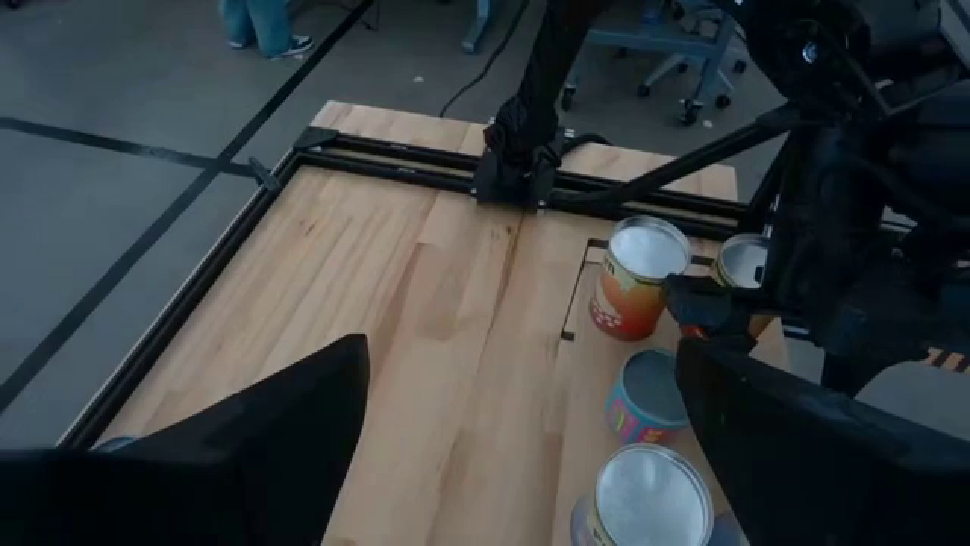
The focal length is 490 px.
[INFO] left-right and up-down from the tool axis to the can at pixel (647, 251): Right by 12 cm and down by 6 cm
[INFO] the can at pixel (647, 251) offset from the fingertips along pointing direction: 30 cm
